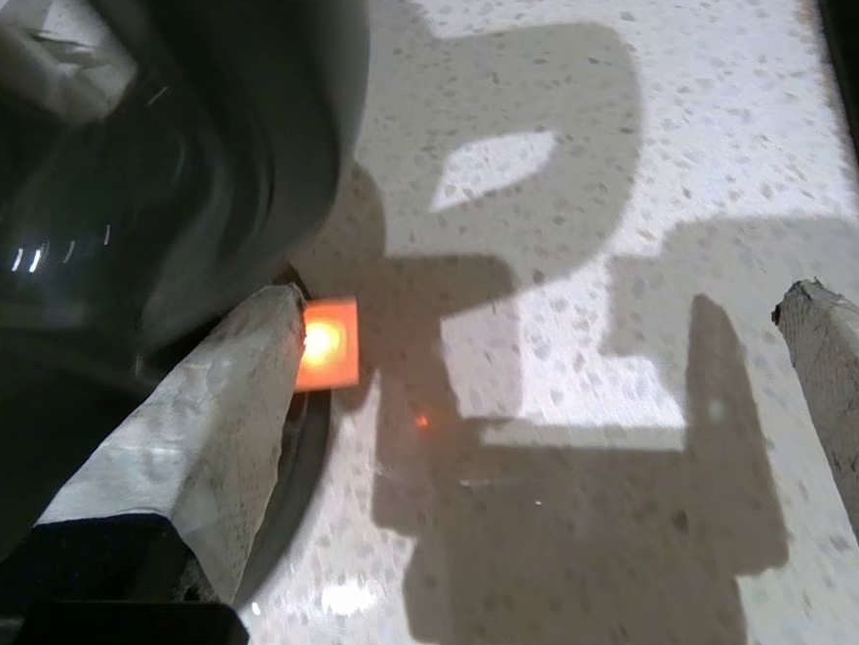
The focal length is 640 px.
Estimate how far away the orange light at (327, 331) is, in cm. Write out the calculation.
True span: about 1.9 cm
Edges: (327, 300), (327, 389)
Span in pixels = 389 - 300 = 89 px
Distance from the camera = focal length * true span / span in pixels = 640 * 1.9 / 89 = 13.7 cm
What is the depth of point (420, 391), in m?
0.167
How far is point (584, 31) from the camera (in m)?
0.194
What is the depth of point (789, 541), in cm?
14.2
